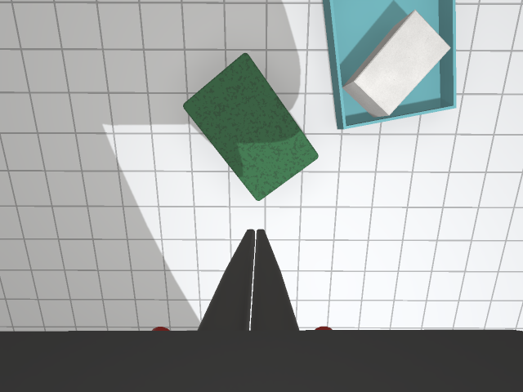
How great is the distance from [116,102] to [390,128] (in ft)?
0.785

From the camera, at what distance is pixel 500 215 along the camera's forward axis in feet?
0.823

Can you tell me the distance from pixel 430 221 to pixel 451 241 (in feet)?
0.105

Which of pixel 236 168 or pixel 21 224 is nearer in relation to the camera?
pixel 236 168

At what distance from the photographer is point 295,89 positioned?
22.4 cm

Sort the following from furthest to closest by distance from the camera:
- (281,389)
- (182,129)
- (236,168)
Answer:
1. (182,129)
2. (236,168)
3. (281,389)

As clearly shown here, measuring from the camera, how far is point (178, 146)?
0.235 metres

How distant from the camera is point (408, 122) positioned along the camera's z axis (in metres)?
0.230

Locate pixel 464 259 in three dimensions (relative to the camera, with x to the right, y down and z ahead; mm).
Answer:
(202, 63, 262)

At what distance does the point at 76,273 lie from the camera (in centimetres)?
26.6

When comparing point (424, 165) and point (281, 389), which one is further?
point (424, 165)

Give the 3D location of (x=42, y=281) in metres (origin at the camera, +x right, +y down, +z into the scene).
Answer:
(-0.223, 0.087, 0.268)

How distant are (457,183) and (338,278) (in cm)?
14.2

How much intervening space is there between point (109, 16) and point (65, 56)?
0.162 ft

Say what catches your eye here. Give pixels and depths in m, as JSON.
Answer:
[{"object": "block", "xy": [396, 65], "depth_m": 0.188}, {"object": "sponge", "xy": [251, 128], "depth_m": 0.201}, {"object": "tray", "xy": [365, 36], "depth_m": 0.211}]

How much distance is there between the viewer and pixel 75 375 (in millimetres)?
40

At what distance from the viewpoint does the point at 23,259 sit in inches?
10.33

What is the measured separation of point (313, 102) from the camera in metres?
0.226
